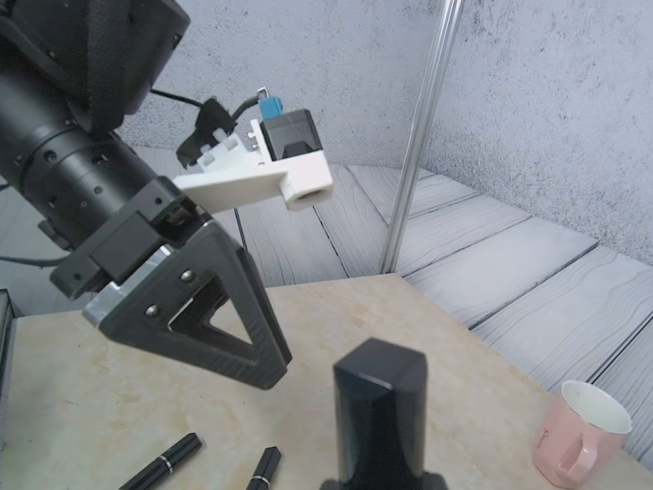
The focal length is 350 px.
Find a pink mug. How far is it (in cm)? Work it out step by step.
Location: (586, 428)
Edge pixels: (554, 485), (605, 392)
Span in the image = sqrt((605 - 554)^2 + (485 - 392)^2) = 106 px
Actual span ≈ 12.8 cm
Distance from the camera = focal length * actual span / span in the image = 350 * 12.8 / 106 = 42.3 cm
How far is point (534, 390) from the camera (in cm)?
60.0
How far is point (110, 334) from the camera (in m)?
0.16
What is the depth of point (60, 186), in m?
0.18
